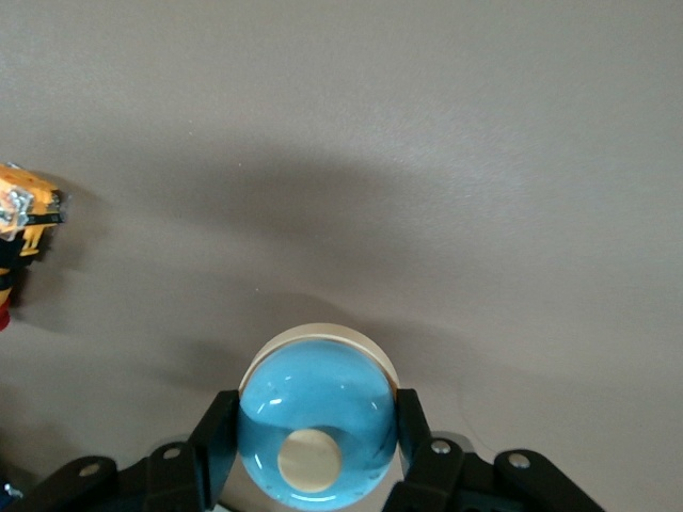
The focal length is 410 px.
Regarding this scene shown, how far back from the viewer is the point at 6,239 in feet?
0.588

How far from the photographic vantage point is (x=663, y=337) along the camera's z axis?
0.677 feet

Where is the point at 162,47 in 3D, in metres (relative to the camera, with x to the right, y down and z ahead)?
(-0.083, -0.096, 0.187)

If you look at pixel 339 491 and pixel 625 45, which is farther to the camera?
pixel 625 45

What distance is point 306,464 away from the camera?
0.407ft

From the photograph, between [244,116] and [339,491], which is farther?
[244,116]

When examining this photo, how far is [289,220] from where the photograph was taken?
200 mm

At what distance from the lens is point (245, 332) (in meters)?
0.211

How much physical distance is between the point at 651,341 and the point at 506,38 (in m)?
0.165

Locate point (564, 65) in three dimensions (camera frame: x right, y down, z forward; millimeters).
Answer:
(99, -87, 184)

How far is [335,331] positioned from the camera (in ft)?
0.503

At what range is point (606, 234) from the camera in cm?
19.8

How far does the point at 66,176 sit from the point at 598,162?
25.4cm

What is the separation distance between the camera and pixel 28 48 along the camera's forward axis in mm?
189

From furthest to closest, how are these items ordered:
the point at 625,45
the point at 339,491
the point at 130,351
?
the point at 130,351, the point at 625,45, the point at 339,491

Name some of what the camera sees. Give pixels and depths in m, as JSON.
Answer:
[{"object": "blue dome bell", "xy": [317, 421], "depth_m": 0.126}]

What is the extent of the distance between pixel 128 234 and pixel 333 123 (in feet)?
0.375

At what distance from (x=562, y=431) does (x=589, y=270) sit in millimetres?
88
